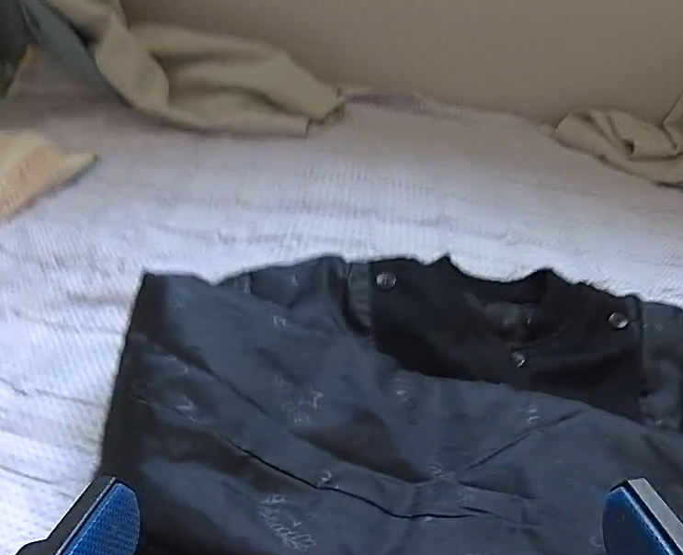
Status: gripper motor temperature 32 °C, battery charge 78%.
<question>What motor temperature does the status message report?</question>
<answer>32 °C</answer>
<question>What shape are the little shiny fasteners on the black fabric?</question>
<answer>They are round.</answer>
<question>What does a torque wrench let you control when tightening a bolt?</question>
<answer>How much torque is applied</answer>
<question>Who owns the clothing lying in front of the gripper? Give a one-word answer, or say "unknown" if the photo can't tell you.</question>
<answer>Unknown</answer>
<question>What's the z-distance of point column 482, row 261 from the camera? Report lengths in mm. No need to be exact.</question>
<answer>521</answer>
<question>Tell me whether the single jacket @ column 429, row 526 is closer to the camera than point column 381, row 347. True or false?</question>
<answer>true</answer>
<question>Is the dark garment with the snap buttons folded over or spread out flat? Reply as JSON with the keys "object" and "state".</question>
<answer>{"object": "dark garment", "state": "folded over"}</answer>
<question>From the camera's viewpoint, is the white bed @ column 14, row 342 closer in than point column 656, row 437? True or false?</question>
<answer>false</answer>
